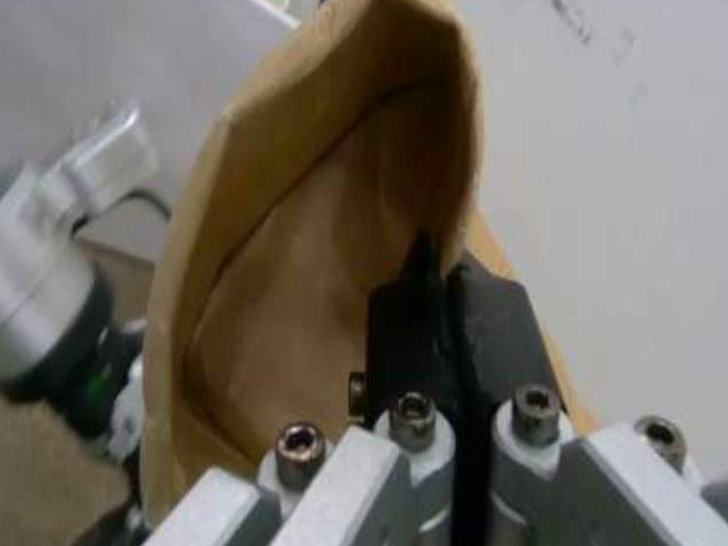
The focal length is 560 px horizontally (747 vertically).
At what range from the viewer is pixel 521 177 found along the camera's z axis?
2.954 feet

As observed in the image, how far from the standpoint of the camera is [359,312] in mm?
164

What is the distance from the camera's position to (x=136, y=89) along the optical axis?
0.83 meters

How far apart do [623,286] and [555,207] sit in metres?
0.15

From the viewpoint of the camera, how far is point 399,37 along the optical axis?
0.448ft

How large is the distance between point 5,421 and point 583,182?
0.81 metres

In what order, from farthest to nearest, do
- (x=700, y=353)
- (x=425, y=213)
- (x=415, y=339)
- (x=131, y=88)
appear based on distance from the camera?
(x=131, y=88) > (x=700, y=353) > (x=425, y=213) > (x=415, y=339)

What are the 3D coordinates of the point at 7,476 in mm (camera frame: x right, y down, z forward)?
(-427, 183, 687)

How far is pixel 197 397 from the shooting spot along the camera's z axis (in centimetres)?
15.8

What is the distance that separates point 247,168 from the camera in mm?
139

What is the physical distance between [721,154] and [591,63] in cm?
22.8

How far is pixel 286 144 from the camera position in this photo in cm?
14.3

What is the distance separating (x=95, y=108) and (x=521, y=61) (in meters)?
0.66

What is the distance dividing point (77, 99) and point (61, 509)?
0.42 m

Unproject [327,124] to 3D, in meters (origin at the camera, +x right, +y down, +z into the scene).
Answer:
(-0.009, -0.029, 0.148)

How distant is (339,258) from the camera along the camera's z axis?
0.16m

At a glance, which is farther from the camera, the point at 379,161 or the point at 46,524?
the point at 46,524

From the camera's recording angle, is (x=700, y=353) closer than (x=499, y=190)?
Yes

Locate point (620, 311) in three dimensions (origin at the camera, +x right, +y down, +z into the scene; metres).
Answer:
(0.339, 0.038, 0.731)

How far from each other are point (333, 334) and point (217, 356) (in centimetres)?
3.3

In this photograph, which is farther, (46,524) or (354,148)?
(46,524)

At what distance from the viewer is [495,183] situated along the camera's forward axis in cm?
94.4

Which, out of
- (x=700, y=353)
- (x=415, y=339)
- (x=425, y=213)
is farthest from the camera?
(x=700, y=353)
